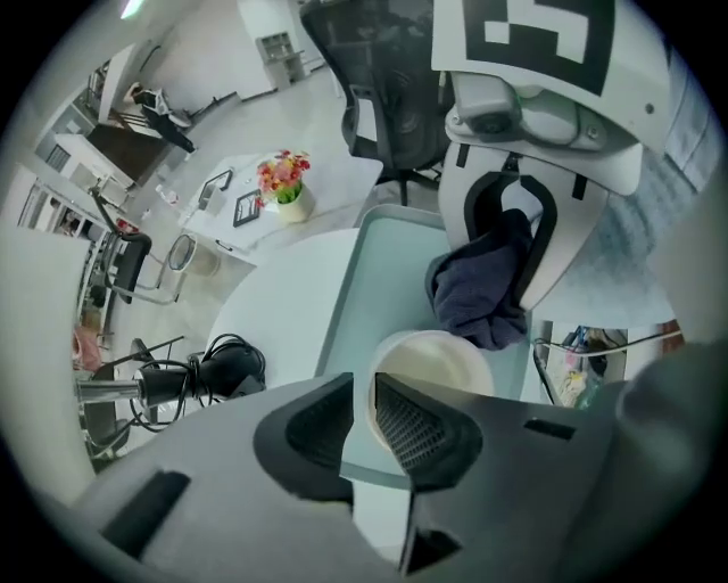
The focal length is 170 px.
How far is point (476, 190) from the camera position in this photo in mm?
85

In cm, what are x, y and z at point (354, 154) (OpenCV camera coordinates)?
(-4.4, -62.3, 66.6)

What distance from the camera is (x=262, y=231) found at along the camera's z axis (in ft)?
1.730

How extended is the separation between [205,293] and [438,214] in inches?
55.81

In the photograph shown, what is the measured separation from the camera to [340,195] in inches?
20.94

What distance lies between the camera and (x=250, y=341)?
0.203 m

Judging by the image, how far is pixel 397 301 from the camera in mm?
198

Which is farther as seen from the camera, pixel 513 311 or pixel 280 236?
pixel 280 236

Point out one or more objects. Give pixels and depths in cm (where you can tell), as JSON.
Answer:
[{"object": "cream mug", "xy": [438, 363]}, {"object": "pale green tray", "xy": [361, 279], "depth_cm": 21.0}]

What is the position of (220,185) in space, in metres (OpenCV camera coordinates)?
(-0.711, -0.522, 0.623)

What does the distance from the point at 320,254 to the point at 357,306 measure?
88 millimetres

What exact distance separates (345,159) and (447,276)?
0.699 m

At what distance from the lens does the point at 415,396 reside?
72mm

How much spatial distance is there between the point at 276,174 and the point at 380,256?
0.379m

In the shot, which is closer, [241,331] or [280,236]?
[241,331]

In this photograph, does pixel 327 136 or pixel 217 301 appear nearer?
pixel 217 301

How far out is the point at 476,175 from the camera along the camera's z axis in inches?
3.16

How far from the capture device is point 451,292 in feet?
0.349
